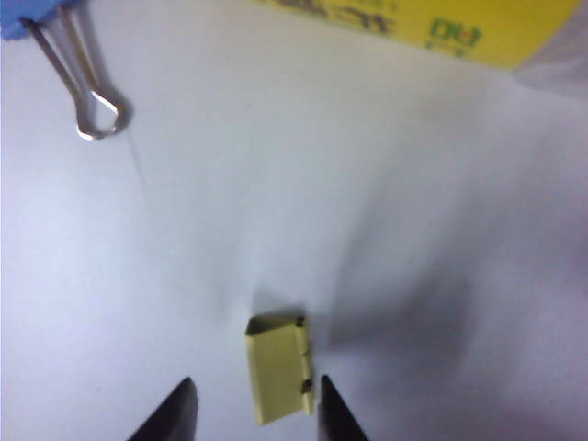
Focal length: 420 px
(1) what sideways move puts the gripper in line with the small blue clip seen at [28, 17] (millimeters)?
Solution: Left 62mm.
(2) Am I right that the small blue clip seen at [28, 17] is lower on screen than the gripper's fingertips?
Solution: No.
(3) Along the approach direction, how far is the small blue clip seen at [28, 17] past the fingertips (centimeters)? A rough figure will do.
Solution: 6cm.
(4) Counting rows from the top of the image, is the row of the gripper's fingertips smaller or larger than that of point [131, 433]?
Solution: Smaller.
